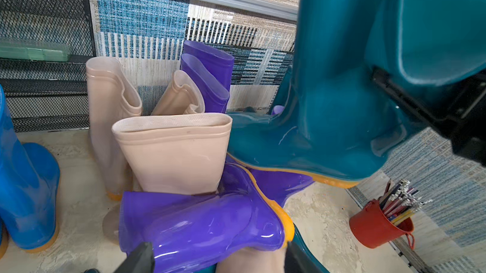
In this photo, the way the purple boot at (196,228) must go, left or right, to reach the bright blue rubber boot at (14,172) is left.
If the robot picked up the bright blue rubber boot at (14,172), it would carry it to the beige boot at (174,148) by moving it to the right in the frame.
